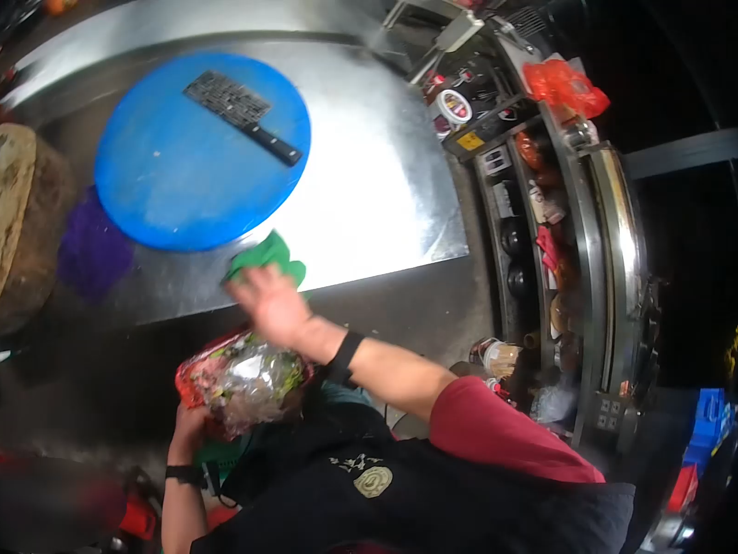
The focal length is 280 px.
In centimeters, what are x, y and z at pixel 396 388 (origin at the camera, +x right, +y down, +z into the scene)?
(3.8, 14.7, 35.5)

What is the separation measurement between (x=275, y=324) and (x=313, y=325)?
0.056 meters

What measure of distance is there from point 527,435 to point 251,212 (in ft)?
1.559

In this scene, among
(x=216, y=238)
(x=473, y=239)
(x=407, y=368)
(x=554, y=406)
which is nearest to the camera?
(x=407, y=368)

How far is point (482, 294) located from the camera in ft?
5.871

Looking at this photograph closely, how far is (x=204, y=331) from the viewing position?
149.4 cm

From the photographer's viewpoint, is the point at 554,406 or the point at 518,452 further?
the point at 554,406

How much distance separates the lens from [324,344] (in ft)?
1.275

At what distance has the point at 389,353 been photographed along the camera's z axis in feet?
1.237

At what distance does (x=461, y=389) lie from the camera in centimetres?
30.8

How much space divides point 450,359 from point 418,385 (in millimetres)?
1417

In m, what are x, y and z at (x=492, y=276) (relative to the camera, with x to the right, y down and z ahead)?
(0.790, -0.006, 1.696)

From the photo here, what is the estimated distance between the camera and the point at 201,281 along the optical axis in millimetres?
413

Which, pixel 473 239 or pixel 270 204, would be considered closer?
pixel 270 204

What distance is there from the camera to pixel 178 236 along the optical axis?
0.373m

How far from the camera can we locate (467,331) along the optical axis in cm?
170.8

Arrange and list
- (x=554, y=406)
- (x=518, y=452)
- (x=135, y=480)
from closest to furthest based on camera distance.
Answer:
(x=518, y=452)
(x=135, y=480)
(x=554, y=406)

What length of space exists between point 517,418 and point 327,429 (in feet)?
1.225

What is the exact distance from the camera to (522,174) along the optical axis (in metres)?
1.340

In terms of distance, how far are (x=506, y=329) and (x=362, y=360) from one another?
1.556m

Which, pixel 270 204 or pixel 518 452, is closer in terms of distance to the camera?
pixel 518 452

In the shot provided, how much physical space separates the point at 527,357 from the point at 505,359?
6.36 inches

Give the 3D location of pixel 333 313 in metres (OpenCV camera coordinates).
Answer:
(-0.172, 0.178, 1.377)
